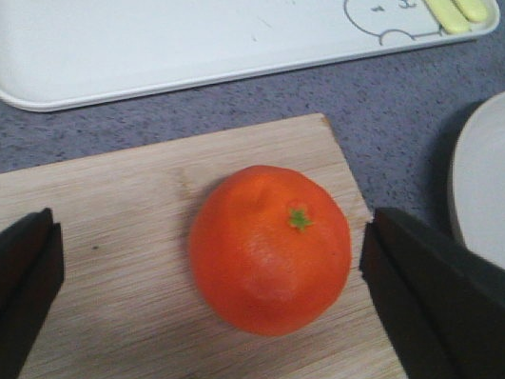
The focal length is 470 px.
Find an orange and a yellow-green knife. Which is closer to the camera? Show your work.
Orange: at (268, 245), depth ≈ 18.3 cm
Yellow-green knife: at (442, 7), depth ≈ 36.8 cm
Comparison: 18.3 < 36.8
Closer to the camera: orange
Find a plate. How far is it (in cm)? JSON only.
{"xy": [484, 162], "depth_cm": 30.9}
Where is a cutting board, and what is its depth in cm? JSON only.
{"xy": [129, 318], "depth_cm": 20.9}
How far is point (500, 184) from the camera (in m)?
0.31
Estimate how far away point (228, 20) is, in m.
0.32
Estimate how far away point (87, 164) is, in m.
0.24
